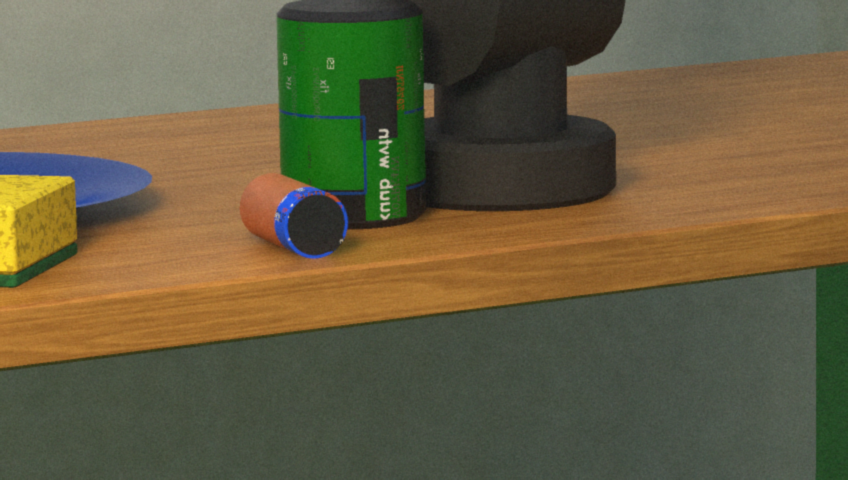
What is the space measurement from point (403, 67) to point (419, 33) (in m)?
0.023

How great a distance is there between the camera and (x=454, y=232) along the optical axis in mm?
1775

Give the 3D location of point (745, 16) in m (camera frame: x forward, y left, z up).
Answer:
(2.612, -0.236, 0.164)

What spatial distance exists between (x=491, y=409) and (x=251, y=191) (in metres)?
0.835

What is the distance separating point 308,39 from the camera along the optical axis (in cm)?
177.2

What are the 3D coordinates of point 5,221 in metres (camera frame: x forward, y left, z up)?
(1.647, 0.194, 0.009)

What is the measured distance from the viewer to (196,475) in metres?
2.455

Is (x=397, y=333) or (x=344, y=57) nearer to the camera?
(x=344, y=57)

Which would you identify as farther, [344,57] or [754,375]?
[754,375]

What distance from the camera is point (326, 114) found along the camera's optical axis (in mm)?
1775

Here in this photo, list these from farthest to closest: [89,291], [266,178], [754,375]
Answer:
[754,375]
[266,178]
[89,291]

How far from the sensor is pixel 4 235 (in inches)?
64.91

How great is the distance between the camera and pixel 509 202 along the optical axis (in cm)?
182.7

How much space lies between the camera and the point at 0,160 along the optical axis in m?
1.940

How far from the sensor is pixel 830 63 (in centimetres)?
236.6

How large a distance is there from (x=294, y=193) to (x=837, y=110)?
21.56 inches

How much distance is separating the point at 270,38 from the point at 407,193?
0.655 meters
